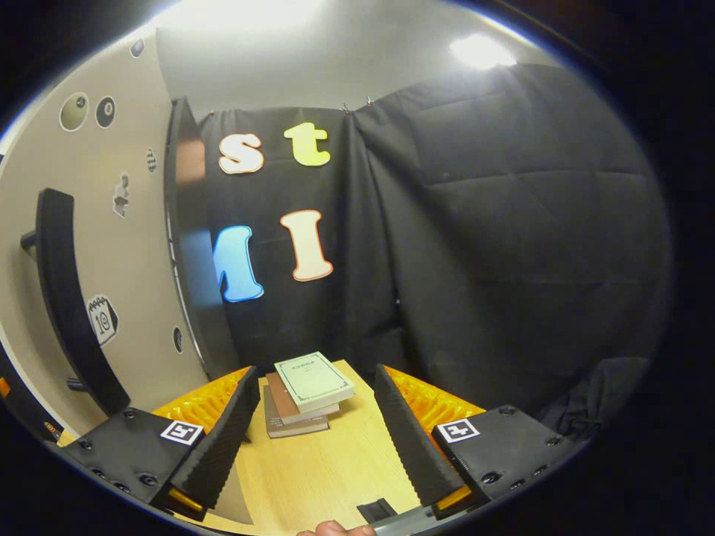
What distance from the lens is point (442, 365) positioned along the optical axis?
712 mm

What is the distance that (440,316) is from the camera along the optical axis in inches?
28.77

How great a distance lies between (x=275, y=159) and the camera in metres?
0.81

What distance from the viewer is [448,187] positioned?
69.0cm

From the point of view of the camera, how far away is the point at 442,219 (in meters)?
0.72

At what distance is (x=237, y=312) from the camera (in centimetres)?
72.9

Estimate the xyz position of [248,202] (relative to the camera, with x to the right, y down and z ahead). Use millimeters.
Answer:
(-378, -268, 752)

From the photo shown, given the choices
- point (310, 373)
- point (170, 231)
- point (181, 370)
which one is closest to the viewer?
point (181, 370)

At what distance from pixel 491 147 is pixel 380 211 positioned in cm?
50.2

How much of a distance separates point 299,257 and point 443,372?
0.69 meters

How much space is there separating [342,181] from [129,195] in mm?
859

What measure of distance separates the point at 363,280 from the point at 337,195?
0.40 meters

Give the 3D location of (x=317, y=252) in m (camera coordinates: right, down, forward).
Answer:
(-0.147, -0.065, 0.878)

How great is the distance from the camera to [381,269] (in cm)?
89.3

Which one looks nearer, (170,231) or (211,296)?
(170,231)

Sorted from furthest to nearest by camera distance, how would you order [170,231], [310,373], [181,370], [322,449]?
[310,373] > [322,449] > [170,231] > [181,370]

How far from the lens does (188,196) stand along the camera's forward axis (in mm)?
339

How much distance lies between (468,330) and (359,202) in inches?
25.82

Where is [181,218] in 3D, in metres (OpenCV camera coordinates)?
(-0.274, -0.093, 0.294)

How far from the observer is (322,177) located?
2.958ft

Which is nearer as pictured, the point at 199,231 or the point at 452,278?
the point at 199,231

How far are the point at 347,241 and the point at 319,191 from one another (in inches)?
9.95

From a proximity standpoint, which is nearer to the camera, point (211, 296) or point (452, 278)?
point (211, 296)
